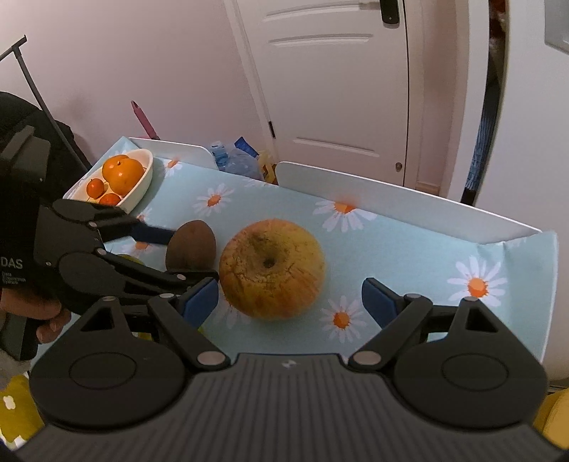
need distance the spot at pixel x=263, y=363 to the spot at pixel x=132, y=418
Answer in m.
0.033 metres
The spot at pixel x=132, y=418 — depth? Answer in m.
0.033 metres
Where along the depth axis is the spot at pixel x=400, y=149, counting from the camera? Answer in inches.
43.4 inches
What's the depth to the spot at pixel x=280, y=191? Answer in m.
0.290 metres
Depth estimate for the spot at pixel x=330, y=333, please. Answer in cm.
17.9 centimetres
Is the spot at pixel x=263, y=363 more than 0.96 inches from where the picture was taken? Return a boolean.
true
